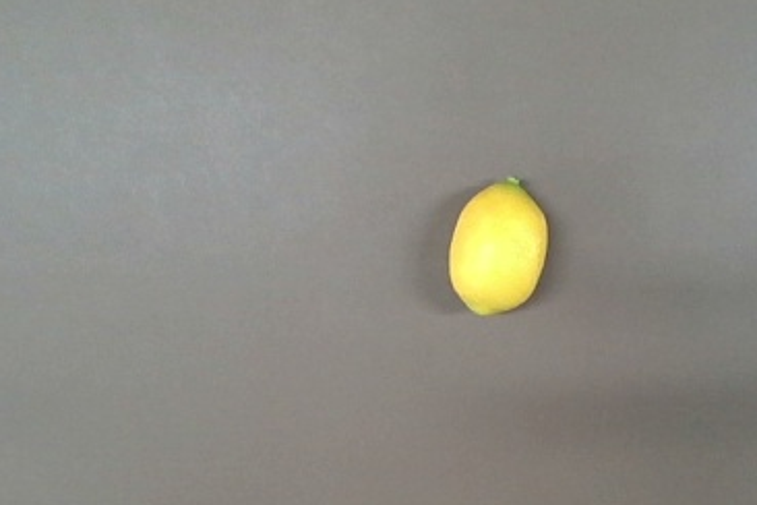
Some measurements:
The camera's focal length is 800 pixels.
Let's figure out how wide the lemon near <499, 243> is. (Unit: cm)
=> About 6.2cm.
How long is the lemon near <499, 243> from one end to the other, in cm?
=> 9.3cm, roughly.
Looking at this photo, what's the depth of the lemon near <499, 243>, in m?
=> 0.510m, roughly.
